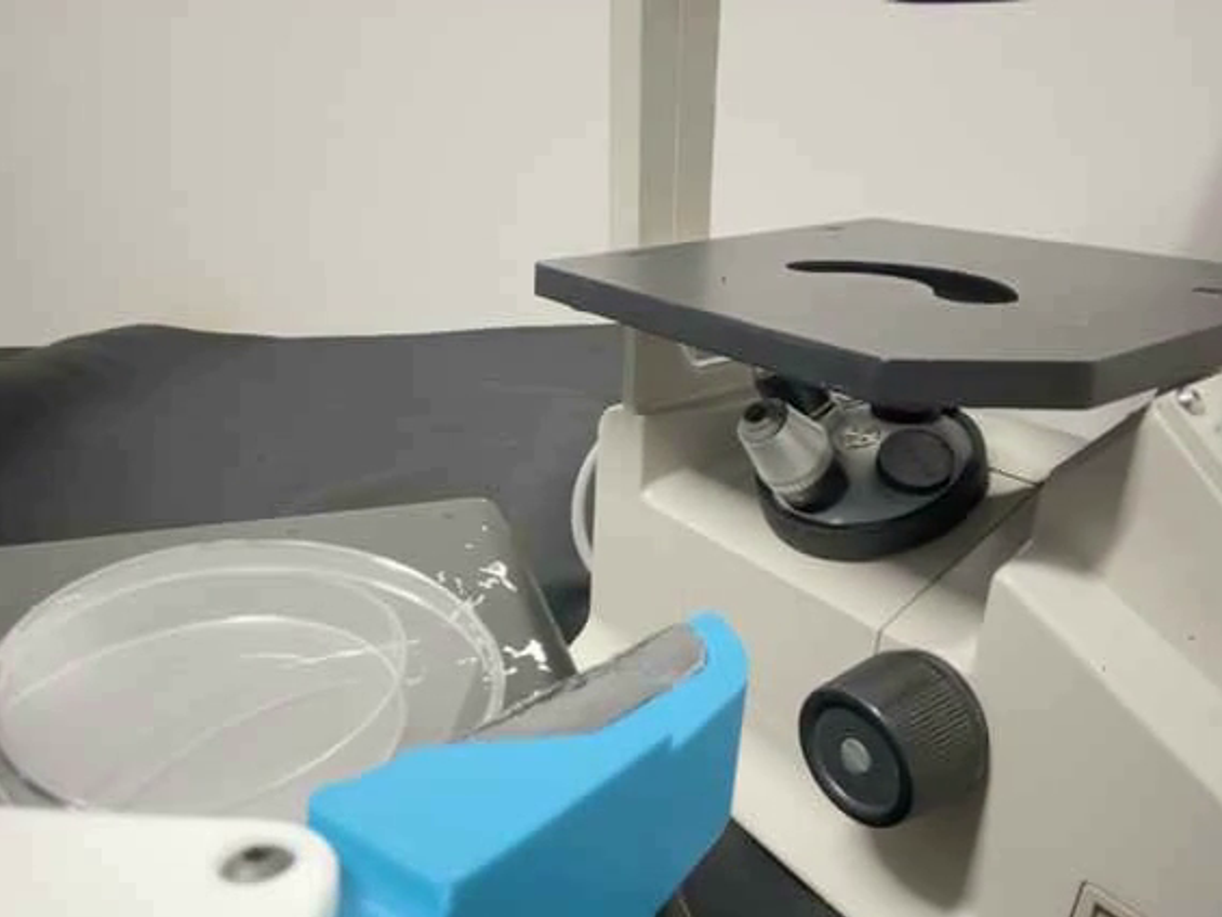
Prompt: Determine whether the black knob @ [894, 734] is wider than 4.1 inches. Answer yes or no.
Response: No

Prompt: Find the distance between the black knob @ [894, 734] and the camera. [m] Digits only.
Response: 0.246

